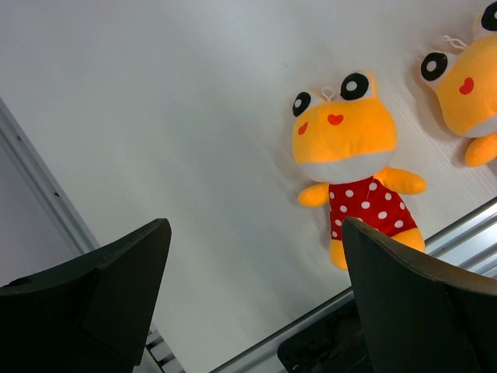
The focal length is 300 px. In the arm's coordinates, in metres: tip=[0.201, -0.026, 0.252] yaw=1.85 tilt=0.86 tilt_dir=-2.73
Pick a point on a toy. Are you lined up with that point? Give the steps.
Toy: at (345, 135)
Spot straight below the gripper: (286, 198)
Error right in the picture ~ 0.062 m
Error up in the picture ~ 0.065 m
Picture right, in the arm's axes = (cos(yaw), sin(yaw)) = (cos(1.85), sin(1.85)) = (-0.276, 0.961)
Picture up, in the arm's axes = (-sin(yaw), cos(yaw)) = (-0.961, -0.276)
Move = error right * picture right + error up * picture up = 0.062 * (-0.276, 0.961) + 0.065 * (-0.961, -0.276) = (-0.080, 0.042) m
New position = tip + move = (0.201, -0.026) + (-0.080, 0.042) = (0.121, 0.016) m
Distance to move = sqrt((-0.080)**2 + 0.042**2) = 0.090 m
Lined up (within 0.02 m)? 0.090 >= 0.02, so no
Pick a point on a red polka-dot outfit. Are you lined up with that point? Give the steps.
Red polka-dot outfit: at (365, 200)
Spot straight below the gripper: (286, 198)
Error right in the picture ~ 0.084 m
Error up in the picture ~ 0.003 m
Picture right, in the arm's axes = (cos(yaw), sin(yaw)) = (cos(1.85), sin(1.85)) = (-0.276, 0.961)
Picture up, in the arm's axes = (-sin(yaw), cos(yaw)) = (-0.961, -0.276)
Move = error right * picture right + error up * picture up = 0.084 * (-0.276, 0.961) + 0.003 * (-0.961, -0.276) = (-0.026, 0.080) m
New position = tip + move = (0.201, -0.026) + (-0.026, 0.080) = (0.175, 0.054) m
Distance to move = sqrt((-0.026)**2 + 0.080**2) = 0.084 m
Lined up (within 0.02 m)? 0.084 >= 0.02, so no
